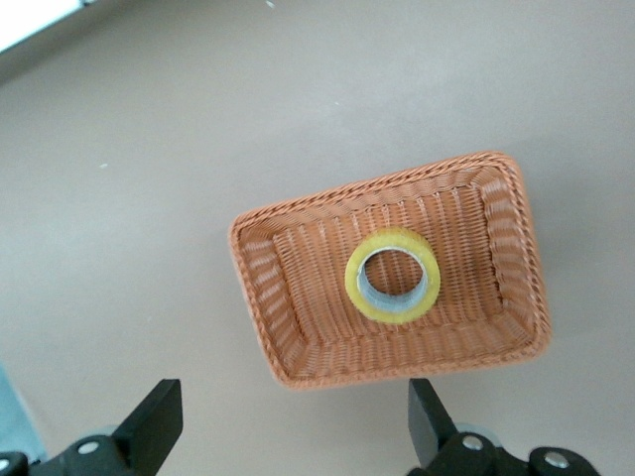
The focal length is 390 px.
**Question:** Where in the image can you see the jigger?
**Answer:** not in this picture

**Question:** What depth would a depth sensor at the camera report for the basket at (260, 288)?
**Answer:** 50.4cm

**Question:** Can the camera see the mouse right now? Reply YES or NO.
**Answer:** NO

